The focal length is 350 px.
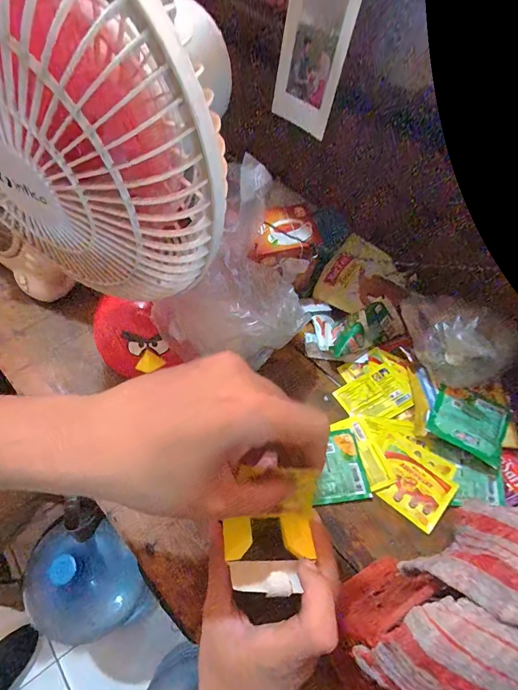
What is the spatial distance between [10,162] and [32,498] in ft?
2.18

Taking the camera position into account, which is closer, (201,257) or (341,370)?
(201,257)

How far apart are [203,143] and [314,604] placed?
25.0 centimetres

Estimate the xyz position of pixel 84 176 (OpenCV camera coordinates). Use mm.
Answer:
(-88, -81, 181)

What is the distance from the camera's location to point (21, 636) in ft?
2.65

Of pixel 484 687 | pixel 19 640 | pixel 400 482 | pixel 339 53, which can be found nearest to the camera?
pixel 484 687

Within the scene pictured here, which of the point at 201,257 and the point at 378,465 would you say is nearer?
the point at 201,257

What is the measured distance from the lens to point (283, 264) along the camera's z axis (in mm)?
450

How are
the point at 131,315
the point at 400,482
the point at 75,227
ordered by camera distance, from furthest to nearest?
1. the point at 131,315
2. the point at 400,482
3. the point at 75,227

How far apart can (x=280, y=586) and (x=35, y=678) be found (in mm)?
1109

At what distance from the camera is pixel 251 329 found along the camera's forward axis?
324 millimetres

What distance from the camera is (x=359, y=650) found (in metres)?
0.17

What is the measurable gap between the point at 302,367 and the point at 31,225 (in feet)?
1.00

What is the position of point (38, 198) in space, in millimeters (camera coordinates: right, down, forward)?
(-129, -82, 205)

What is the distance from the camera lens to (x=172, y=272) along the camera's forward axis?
9.03 inches

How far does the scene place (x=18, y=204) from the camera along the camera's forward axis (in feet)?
0.72

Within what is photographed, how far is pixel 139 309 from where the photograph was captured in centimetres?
40.1

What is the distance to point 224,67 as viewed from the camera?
0.31 m

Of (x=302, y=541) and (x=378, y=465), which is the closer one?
(x=302, y=541)

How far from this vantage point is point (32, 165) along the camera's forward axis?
7.29 inches

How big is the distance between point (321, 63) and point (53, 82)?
218 mm

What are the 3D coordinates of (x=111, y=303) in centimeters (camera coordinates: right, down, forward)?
(-17.0, -4.2, 39.4)

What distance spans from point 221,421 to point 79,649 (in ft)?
3.82
